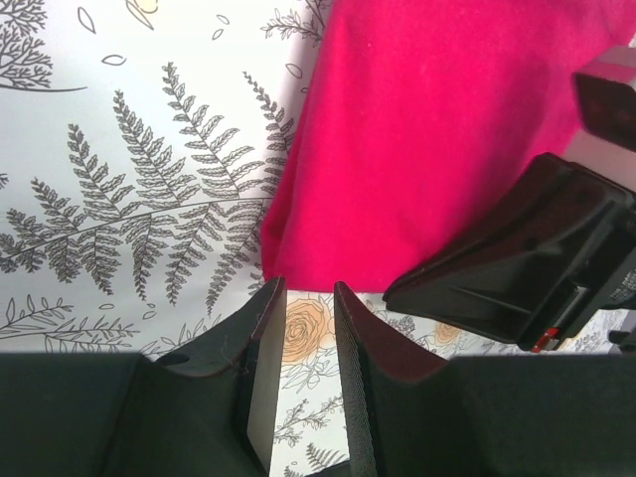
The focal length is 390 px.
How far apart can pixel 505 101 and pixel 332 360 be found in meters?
0.183

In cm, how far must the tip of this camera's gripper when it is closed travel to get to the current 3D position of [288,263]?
2.5

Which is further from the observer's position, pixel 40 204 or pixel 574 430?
pixel 40 204

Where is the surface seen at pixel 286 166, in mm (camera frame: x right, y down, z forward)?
(-10, -32, 167)

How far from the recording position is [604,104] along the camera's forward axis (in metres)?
0.203

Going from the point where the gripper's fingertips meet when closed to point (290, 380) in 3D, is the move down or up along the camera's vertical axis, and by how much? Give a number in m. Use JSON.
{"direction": "down", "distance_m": 0.060}

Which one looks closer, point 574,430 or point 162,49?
point 574,430

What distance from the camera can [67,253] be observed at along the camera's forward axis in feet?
0.440

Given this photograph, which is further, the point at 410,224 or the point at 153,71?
the point at 410,224

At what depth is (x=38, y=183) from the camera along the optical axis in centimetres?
12.3

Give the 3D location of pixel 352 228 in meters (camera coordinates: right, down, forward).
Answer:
(0.020, -0.007, 0.190)

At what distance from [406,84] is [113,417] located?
0.611 ft

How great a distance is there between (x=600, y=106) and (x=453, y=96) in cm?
8.1

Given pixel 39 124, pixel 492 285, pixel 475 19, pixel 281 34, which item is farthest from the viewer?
pixel 492 285

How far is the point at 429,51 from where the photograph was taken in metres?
0.183

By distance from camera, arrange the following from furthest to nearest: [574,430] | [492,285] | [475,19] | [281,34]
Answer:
[492,285]
[475,19]
[281,34]
[574,430]

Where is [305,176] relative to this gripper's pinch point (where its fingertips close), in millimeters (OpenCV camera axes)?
(-1, -45, 13)

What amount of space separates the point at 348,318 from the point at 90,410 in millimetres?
77

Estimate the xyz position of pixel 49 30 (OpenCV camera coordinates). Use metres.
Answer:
(-0.076, -0.062, 0.112)

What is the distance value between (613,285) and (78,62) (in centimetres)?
25.3

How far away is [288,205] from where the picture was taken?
0.551 feet

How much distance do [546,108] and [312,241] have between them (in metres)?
0.187

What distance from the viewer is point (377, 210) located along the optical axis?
19.8 cm

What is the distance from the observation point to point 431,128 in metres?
0.203

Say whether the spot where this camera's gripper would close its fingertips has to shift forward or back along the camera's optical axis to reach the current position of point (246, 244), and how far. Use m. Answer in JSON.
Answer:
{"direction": "forward", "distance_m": 0.024}

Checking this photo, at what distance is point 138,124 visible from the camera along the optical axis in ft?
0.437

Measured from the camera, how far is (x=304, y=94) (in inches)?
6.48
